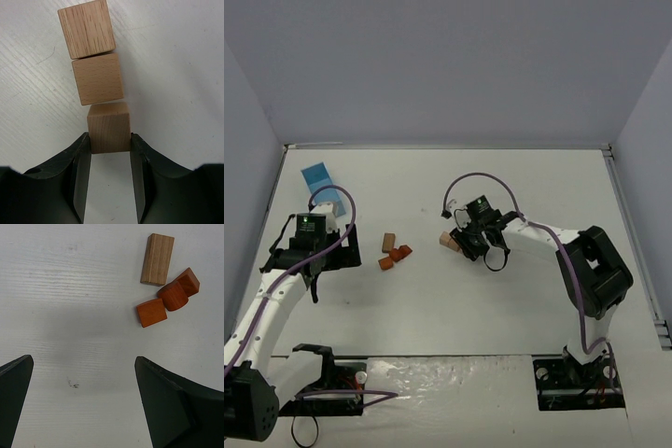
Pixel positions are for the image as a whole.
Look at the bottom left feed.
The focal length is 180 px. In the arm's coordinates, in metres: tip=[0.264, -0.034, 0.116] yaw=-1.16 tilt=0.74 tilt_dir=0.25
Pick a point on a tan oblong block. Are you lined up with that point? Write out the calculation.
Tan oblong block: pixel (157, 259)
Spot straight below the gripper: (76, 339)
Offset right in the picture ≈ 0.102 m
Offset up in the picture ≈ 0.105 m
Picture right, in the arm's axes = (cos(yaw), sin(yaw)) = (cos(-1.16), sin(-1.16)) = (0.399, -0.917)
Picture up, in the arm's axes = (-sin(yaw), cos(yaw)) = (0.917, 0.399)
Move = offset right × picture right + offset up × picture up = 0.102 × (0.399, -0.917) + 0.105 × (0.917, 0.399) = (0.137, -0.052) m
New position = tip + move = (0.264, -0.034) + (0.137, -0.052) = (0.401, -0.086) m
Length of the move = √(0.137² + (-0.052)²) = 0.147 m
Lined up (within 0.02 m)? 0.147 ≥ 0.02, so no
